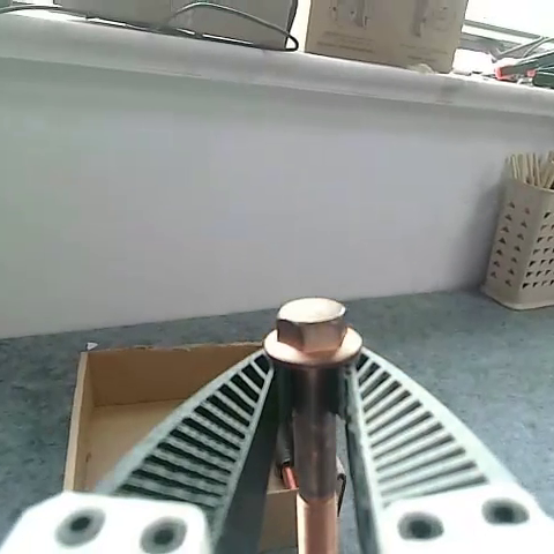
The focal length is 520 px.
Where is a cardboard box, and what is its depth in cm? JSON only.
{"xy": [122, 369], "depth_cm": 38.4}
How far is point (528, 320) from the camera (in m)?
0.641
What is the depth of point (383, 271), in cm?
62.4
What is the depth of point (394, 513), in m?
0.076
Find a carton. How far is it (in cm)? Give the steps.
Location: (381, 28)
Endpoints: (306, 36), (459, 36)
Size in pixels = 459 − 306 = 153 px
Real size ≈ 15.0 cm
Distance from the camera = focal length × real size / size in pixels = 520 × 15.0 / 153 = 51.0 cm
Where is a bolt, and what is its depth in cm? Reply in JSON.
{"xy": [314, 335], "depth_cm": 11.3}
